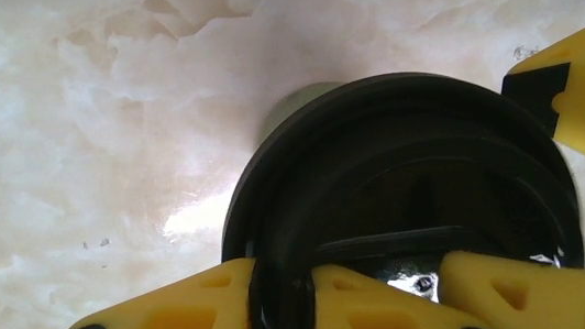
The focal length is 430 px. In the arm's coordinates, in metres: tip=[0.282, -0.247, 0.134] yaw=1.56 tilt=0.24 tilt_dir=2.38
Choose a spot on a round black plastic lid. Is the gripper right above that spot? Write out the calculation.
Round black plastic lid: pixel (398, 153)
Where the gripper would land: (284, 281)
Gap right in the picture ~ 0.021 m
Gap up in the picture ~ 0.030 m
Picture right, in the arm's axes = (cos(yaw), sin(yaw)) = (cos(1.56), sin(1.56)) = (0.011, 1.000)
Picture up, in the arm's axes = (-sin(yaw), cos(yaw)) = (-1.000, 0.011)
Move = gap right * picture right + gap up * picture up = 0.021 * (0.011, 1.000) + 0.030 * (-1.000, 0.011) = (-0.030, 0.021) m
Target = tip + move = (0.282, -0.247) + (-0.030, 0.021) = (0.252, -0.226) m
Distance to move = sqrt((-0.030)**2 + 0.021**2) = 0.037 m
Lined up (within 0.02 m)? 0.037 >= 0.02, so no
